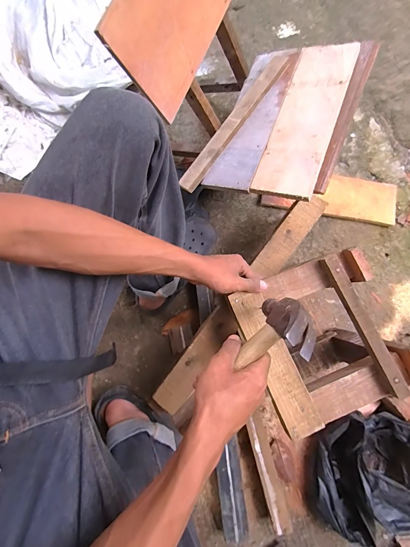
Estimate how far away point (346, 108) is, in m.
0.533
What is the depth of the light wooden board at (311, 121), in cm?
55.3
